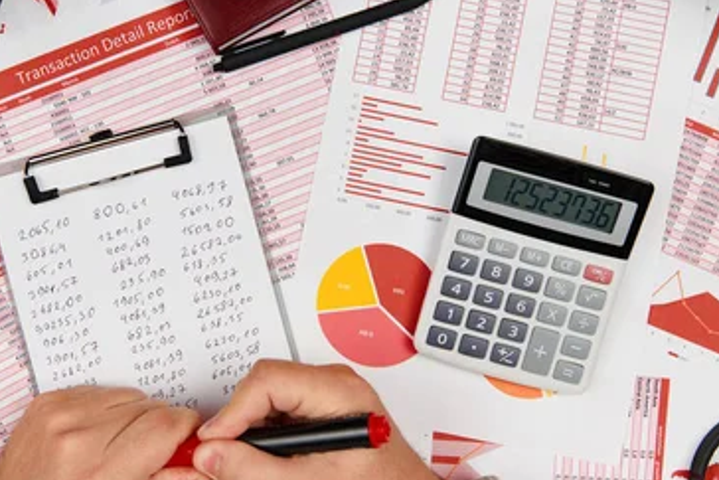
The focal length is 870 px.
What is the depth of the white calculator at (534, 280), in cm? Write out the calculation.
Opposite edges: (566, 157), (494, 378)
Real size ≈ 20.9 cm
Apparent size = sqrt((566 - 494)^2 + (378 - 157)^2) = 232 px
Distance from the camera = focal length * real size / apparent size = 870 * 20.9 / 232 = 78.4 cm
